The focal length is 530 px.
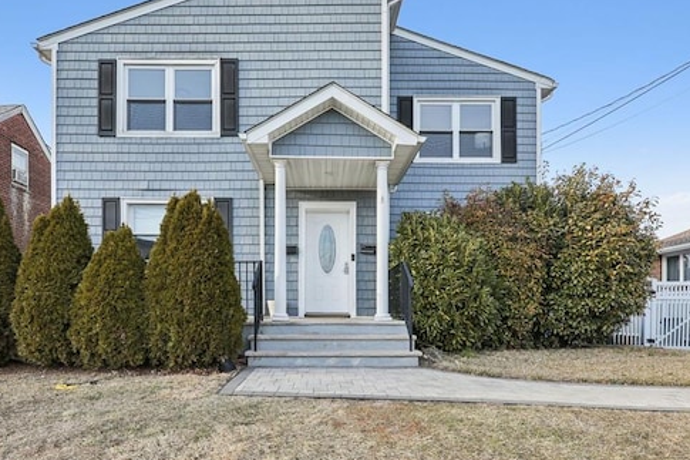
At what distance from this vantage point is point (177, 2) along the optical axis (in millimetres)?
9343

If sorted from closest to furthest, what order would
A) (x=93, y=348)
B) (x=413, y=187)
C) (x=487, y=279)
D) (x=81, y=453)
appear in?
1. (x=81, y=453)
2. (x=93, y=348)
3. (x=487, y=279)
4. (x=413, y=187)

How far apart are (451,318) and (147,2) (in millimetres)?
7504

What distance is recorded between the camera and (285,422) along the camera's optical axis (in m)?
4.37

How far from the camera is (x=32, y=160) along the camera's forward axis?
53.7ft

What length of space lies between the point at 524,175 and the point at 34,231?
8321 millimetres

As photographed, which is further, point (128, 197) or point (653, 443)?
point (128, 197)

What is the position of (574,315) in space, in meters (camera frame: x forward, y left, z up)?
(8.86, -3.76, -1.40)

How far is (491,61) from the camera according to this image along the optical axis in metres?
10.4

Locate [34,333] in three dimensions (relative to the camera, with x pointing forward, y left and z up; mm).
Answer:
(6417, 3785, -1264)

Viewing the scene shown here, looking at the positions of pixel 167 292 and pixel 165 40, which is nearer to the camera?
pixel 167 292

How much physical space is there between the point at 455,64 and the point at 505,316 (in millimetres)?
4958

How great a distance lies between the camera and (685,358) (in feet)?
26.7

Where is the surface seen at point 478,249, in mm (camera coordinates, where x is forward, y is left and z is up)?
(8192, -2046, -299)

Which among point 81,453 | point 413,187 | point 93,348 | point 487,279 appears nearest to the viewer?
point 81,453

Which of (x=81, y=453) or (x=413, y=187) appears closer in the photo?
(x=81, y=453)

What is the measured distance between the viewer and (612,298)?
8711mm

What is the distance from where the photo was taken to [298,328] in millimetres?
7650

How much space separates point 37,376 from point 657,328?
10.6 m

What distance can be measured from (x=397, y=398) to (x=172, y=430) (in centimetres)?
215

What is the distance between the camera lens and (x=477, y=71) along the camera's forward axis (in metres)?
10.4

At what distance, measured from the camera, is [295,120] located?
7.52 m

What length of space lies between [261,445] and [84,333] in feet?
11.9
